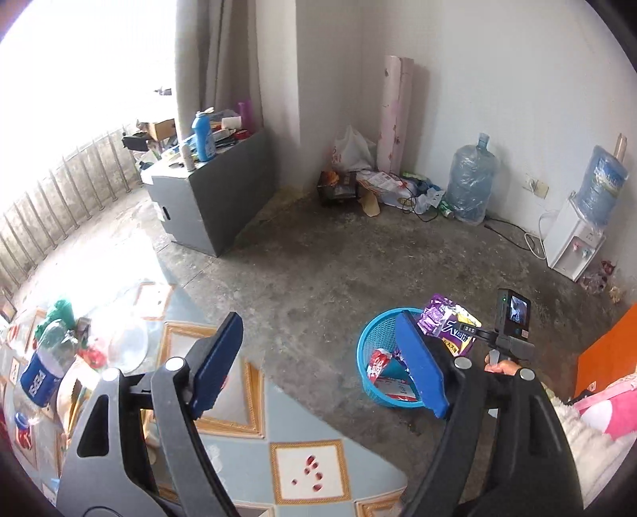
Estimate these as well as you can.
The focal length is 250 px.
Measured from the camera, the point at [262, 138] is 1.09m away.
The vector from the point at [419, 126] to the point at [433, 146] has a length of 0.15m.
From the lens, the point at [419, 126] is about 1.26m away.
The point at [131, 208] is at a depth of 1.39m.
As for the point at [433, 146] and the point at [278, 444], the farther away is the point at [433, 146].
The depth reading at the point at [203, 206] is 0.85m.
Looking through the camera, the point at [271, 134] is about 1.23m away.
